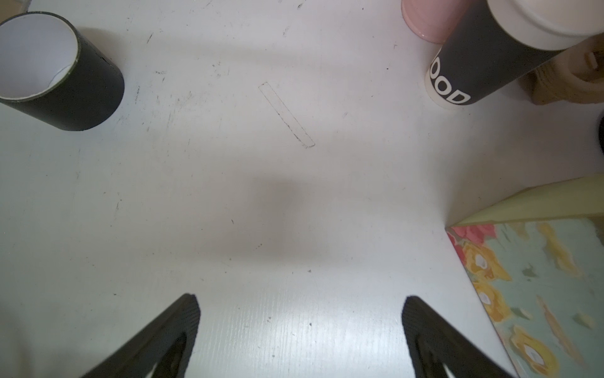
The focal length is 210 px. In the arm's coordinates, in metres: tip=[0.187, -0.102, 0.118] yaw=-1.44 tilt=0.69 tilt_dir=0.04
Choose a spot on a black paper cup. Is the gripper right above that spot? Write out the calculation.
Black paper cup: pixel (61, 83)
Going straight down, the gripper lands at: (290, 272)
Gap right in the image ≈ -0.198 m
Gap up in the image ≈ 0.152 m
Image right, in the arm's axes = (cos(yaw), sin(yaw)) = (cos(-1.44), sin(-1.44)) = (0.130, -0.991)
Image up, in the arm's axes = (-sin(yaw), cos(yaw)) = (0.991, 0.130)
Move = gap right × image right + gap up × image up = -0.198 × (0.130, -0.991) + 0.152 × (0.991, 0.130) = (0.125, 0.216) m
Goal = tip + move = (0.187, -0.102) + (0.125, 0.216) = (0.312, 0.114) m
Distance to move = √(0.125² + 0.216²) = 0.250 m
Lined up (within 0.02 m)? 0.250 ≥ 0.02, so no
